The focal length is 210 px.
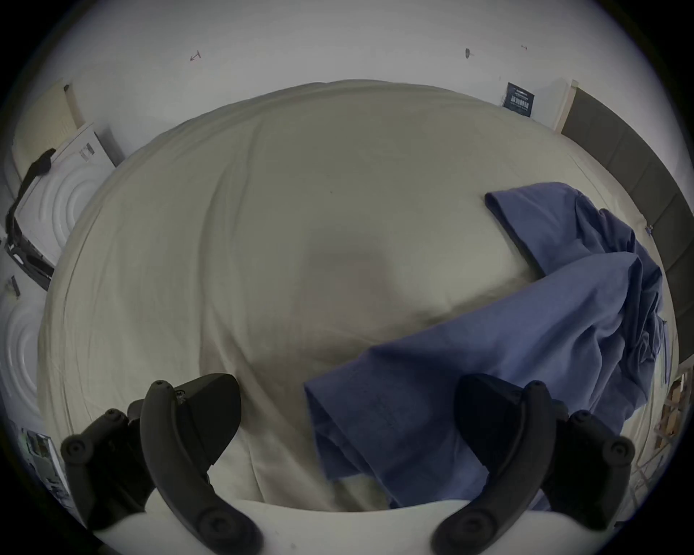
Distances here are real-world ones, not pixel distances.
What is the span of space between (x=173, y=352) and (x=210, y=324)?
4.5 centimetres

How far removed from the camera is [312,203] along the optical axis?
169 mm

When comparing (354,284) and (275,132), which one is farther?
(275,132)

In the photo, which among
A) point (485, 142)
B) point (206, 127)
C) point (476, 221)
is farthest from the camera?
point (206, 127)

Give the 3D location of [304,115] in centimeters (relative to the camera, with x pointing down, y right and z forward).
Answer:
(-28.9, -7.6, 28.5)

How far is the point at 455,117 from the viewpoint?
279 millimetres

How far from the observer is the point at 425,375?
0.291 feet

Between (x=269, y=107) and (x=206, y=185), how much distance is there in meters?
0.313

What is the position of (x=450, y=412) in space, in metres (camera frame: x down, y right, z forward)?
(0.067, 0.052, 0.080)

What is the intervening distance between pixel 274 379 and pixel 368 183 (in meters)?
0.177

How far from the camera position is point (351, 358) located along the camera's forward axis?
0.111 metres

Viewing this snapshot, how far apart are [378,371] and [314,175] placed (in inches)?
7.27

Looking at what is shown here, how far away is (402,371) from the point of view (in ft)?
0.295

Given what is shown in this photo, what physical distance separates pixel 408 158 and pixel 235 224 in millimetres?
194

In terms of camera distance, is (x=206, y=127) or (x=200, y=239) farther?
(x=206, y=127)

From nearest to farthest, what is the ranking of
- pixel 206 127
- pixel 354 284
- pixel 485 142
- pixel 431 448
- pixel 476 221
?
pixel 431 448, pixel 354 284, pixel 476 221, pixel 485 142, pixel 206 127

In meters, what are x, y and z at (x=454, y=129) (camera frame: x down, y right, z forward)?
(-0.243, 0.174, 0.248)

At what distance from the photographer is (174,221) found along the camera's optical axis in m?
0.180

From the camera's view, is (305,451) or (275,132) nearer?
(305,451)

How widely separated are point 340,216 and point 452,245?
91 mm

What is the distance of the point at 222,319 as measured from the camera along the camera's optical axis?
12.6cm

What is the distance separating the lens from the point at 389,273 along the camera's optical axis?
0.135 meters

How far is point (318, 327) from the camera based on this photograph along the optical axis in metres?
0.121
